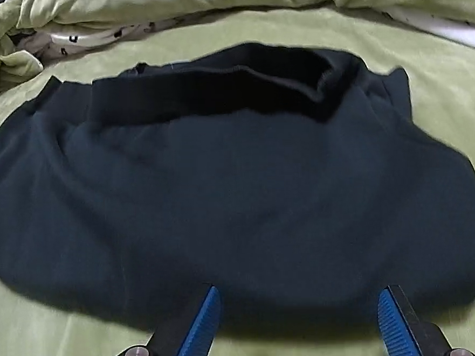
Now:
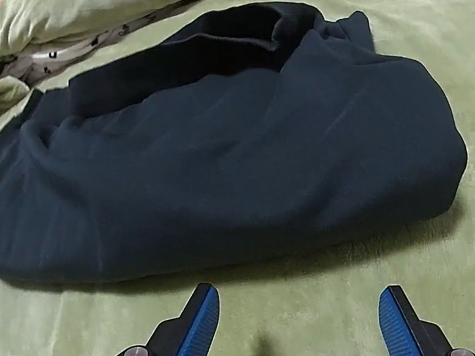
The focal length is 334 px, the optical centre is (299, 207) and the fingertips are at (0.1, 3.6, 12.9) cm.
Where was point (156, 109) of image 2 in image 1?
[184, 137]
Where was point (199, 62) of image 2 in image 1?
[238, 94]
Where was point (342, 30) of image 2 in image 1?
[384, 89]
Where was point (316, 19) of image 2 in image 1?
[360, 71]
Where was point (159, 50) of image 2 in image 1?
[199, 75]
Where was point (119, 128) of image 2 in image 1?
[143, 147]
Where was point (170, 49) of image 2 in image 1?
[209, 77]
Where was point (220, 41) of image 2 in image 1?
[263, 80]
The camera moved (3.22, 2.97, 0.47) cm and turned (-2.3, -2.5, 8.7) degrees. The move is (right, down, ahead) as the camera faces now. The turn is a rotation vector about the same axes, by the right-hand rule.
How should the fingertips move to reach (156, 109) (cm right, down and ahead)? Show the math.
Same point in image 1: (184, 137)
Lens distortion: too large to triangulate
Estimated depth ≈ 26.4 cm
Right of the camera ≈ -12.6 cm
Down from the camera ≈ -8.6 cm
From the fingertips = (right, down, depth) − fingertips = (-12.6, -8.6, 26.4) − (0.1, 3.6, 12.9) = (-12.7, -12.2, 13.5) cm
Would the fingertips close on that exact spot? no
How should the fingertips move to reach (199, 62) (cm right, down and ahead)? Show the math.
Same point in image 1: (238, 94)
Lens distortion: too large to triangulate
Estimated depth ≈ 26.5 cm
Right of the camera ≈ -8.9 cm
Down from the camera ≈ -12.8 cm
From the fingertips = (right, down, depth) − fingertips = (-8.9, -12.8, 26.5) − (0.1, 3.6, 12.9) = (-9.0, -16.4, 13.6) cm
Would the fingertips close on that exact spot? no
